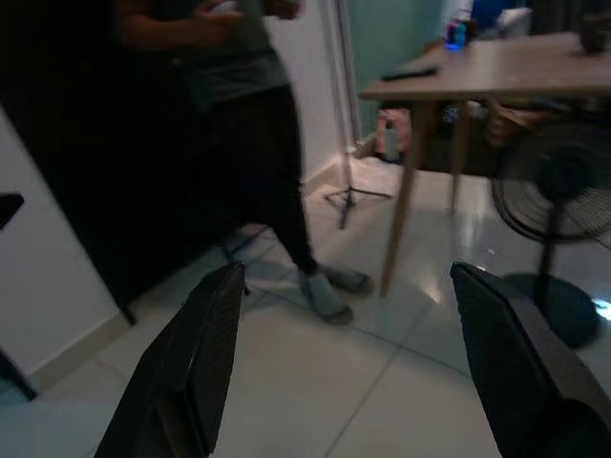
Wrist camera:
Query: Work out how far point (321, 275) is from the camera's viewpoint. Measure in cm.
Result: 133.6
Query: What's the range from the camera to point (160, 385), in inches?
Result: 2.6
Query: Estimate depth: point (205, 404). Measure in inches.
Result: 2.9
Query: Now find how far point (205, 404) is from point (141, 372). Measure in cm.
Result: 1.3
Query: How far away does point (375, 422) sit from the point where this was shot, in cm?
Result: 94.0
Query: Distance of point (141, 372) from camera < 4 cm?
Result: no
